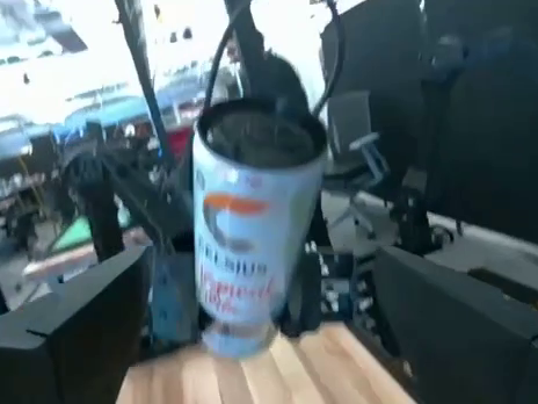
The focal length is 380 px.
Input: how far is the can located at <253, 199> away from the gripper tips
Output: 6.5 centimeters
